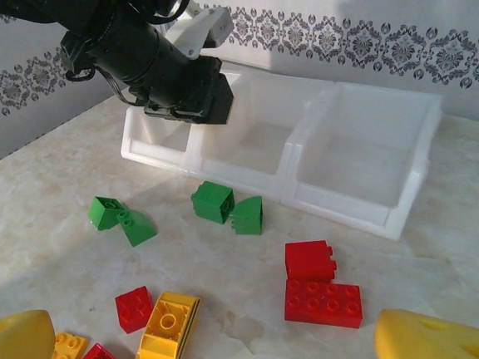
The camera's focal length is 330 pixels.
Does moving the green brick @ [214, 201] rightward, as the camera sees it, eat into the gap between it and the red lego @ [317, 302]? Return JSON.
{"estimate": "yes"}
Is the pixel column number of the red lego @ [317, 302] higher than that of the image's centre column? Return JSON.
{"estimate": "yes"}
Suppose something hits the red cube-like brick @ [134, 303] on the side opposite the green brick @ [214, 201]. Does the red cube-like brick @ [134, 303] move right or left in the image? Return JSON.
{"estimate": "right"}
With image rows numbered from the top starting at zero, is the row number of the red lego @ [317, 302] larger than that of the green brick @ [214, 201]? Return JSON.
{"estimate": "yes"}
